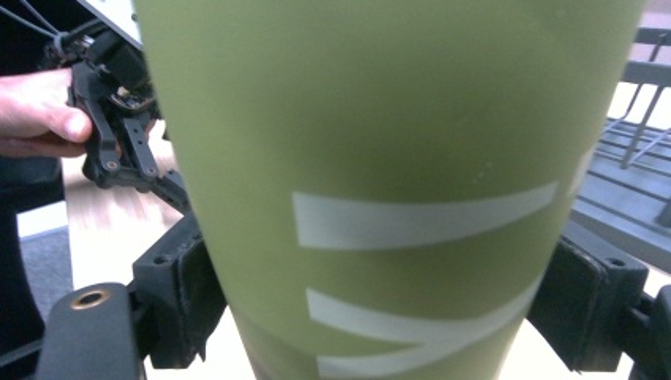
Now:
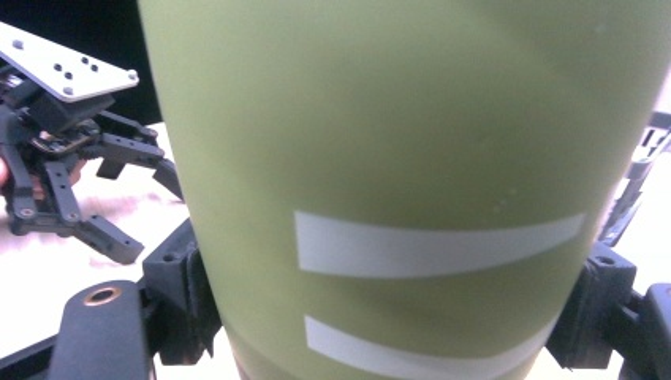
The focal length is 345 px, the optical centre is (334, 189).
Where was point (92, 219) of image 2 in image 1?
[169, 174]
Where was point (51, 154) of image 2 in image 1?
[128, 110]
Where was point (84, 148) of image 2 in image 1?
[155, 107]
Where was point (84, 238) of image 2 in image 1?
[161, 193]
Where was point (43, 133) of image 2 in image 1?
[120, 89]
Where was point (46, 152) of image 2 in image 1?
[123, 109]
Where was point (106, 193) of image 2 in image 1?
[167, 156]
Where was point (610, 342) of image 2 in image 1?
on the gripper
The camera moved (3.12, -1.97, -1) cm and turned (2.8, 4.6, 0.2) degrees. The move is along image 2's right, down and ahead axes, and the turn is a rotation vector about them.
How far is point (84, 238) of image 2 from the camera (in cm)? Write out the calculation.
In image 1: (161, 193)
Lens distortion: small
With the camera's turn undone = (161, 193) rotated by (-2.8, -4.6, -0.2) degrees = (124, 211)
Shift in x = 124 - 84 = 40 px
Pixels from centre = 124 - 334 = -210 px
Depth = (focal length * move right - pixels from centre * move ahead) / shift = (345 * 3.12 - (-210) * (-1)) / 40 = (1076.4 - 210) / 40 = 866.4 / 40 = 21.7 cm
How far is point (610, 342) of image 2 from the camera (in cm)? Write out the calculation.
In image 1: it moves with the camera, so can't triangulate
Depth ~ 6.9 cm
